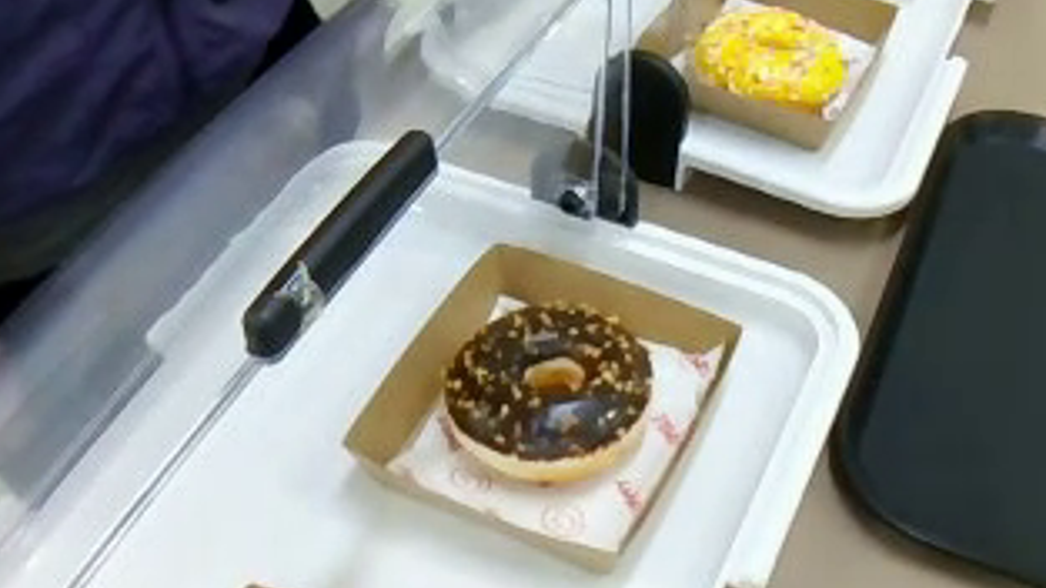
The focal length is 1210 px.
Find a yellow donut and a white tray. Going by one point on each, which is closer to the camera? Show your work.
Yellow donut: pixel (776, 58), depth ≈ 69.9 cm
White tray: pixel (272, 509), depth ≈ 51.3 cm
Depths: 51.3 < 69.9
Closer: white tray
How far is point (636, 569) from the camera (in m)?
0.501
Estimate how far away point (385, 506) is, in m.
0.517
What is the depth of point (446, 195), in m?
0.633
